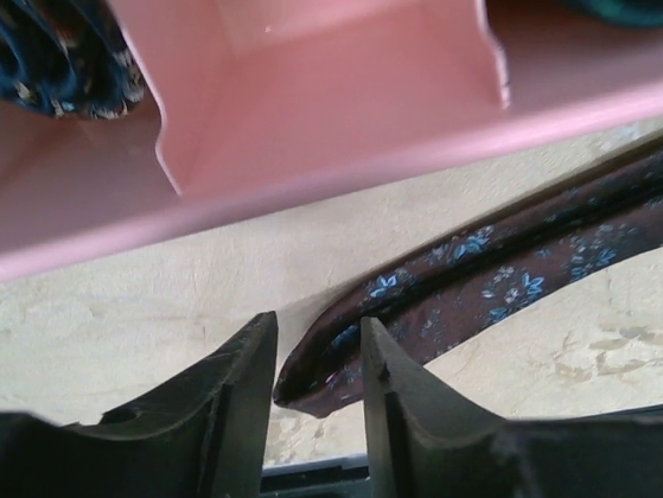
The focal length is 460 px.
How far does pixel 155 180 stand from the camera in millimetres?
89

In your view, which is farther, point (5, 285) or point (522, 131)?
point (5, 285)

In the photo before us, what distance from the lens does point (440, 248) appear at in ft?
0.615

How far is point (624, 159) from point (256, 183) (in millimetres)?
153

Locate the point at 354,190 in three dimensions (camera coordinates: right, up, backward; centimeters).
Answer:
(0.4, 1.0, -7.8)

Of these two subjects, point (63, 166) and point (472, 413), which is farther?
point (63, 166)

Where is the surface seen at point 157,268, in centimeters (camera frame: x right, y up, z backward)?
(-7.4, -0.8, -19.7)

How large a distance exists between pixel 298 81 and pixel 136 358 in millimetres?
180

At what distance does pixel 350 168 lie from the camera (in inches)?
3.01

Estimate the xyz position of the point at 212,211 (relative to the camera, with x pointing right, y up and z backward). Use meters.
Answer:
(-0.020, 0.006, -0.081)

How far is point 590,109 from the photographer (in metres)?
0.070

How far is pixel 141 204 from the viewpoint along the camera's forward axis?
0.278ft

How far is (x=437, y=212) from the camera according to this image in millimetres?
182

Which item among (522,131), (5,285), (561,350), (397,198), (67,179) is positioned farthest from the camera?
(561,350)

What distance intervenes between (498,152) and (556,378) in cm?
21.9

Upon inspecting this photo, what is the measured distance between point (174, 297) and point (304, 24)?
0.128 meters

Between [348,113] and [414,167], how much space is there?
20 mm

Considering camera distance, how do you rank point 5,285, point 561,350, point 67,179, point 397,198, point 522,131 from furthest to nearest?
point 561,350, point 5,285, point 397,198, point 67,179, point 522,131

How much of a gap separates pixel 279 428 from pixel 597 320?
7.22 inches

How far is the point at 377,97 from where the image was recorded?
0.089 metres

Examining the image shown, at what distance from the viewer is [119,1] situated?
0.074m

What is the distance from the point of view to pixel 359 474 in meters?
0.305

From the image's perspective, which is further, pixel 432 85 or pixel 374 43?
pixel 374 43
